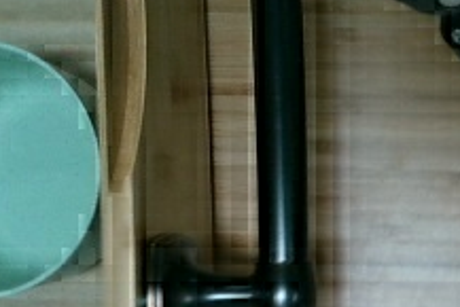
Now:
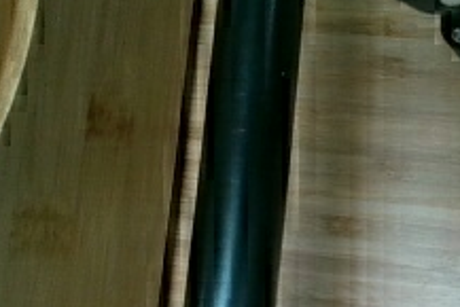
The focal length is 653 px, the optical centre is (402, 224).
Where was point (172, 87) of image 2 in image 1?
[200, 61]
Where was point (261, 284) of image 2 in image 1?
[301, 186]
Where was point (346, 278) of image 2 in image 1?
[330, 180]
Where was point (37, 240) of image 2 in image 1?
[161, 171]
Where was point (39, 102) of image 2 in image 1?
[152, 88]
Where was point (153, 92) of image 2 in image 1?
[193, 67]
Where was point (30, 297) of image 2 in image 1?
[163, 205]
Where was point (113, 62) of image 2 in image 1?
[175, 53]
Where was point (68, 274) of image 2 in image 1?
[174, 190]
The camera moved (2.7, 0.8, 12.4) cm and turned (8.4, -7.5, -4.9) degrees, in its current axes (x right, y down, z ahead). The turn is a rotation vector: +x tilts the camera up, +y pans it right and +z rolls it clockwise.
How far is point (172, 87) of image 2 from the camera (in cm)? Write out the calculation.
In image 1: (200, 61)
Lens distortion: small
Without the rotation = (200, 61) rotated by (-8.4, 7.5, 4.9) degrees = (304, 151)
Shift in x = 304 - 172 = 132 px
Pixels from centre = 304 - 402 = -98 px
Depth = (focal length · move right - pixels from centre · move ahead) / shift = (653 · 2.7 - (-98) · 12.4) / 132 = (1763.1 - (-1215.2)) / 132 = 2978.3 / 132 = 22.6 cm
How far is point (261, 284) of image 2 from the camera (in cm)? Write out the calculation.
In image 1: (301, 186)
Lens distortion: small
Without the rotation = (301, 186) rotated by (-8.4, 7.5, 4.9) degrees = (387, 277)
Shift in x = 387 - 261 = 126 px
Pixels from centre = 387 - 402 = -15 px
Depth = (focal length · move right - pixels from centre · move ahead) / shift = (653 · 2.7 - (-15) · 12.4) / 126 = (1763.1 - (-186)) / 126 = 1949.1 / 126 = 15.5 cm
